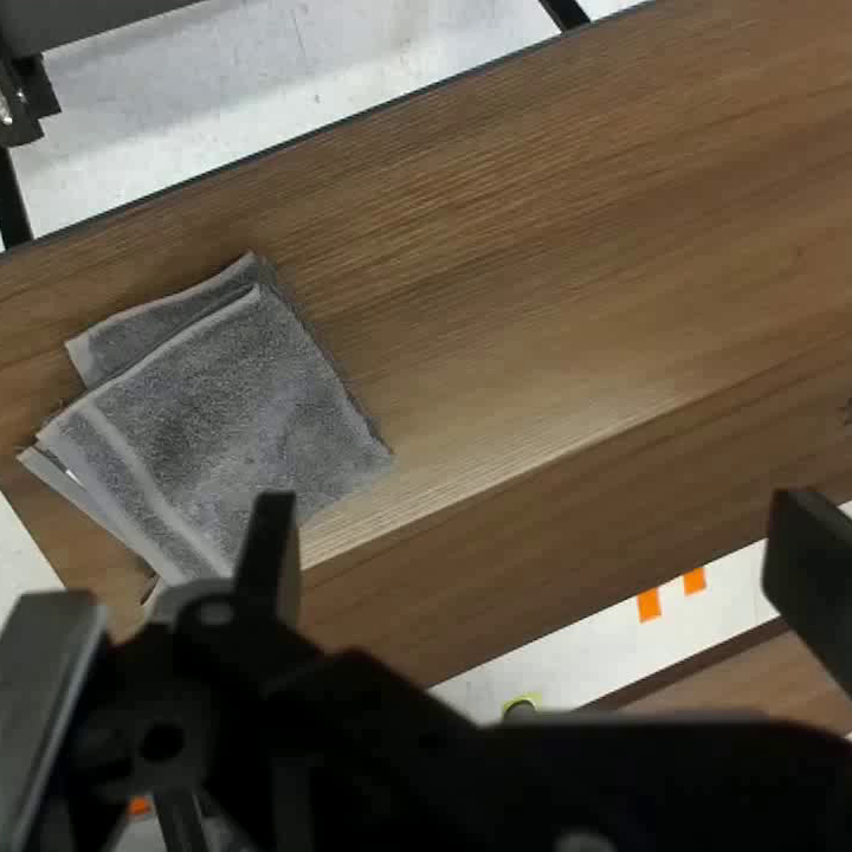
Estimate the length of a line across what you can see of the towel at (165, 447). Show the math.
True size ≈ 18.5 cm
Edge pixels: (77, 504), (320, 348)
Apparent size = √((320 − 77)² + (504 − 348)²) = 289 px
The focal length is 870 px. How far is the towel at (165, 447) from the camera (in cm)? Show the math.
Distance = focal length × true size / apparent size = 870 × 18.5 / 289 = 55.7 cm
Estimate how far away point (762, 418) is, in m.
0.672
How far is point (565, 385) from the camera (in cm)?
61.1
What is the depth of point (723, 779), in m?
0.087
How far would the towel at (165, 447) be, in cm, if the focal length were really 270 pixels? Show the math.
Distance = focal length × true size / apparent size = 270 × 18.5 / 289 = 17.3 cm
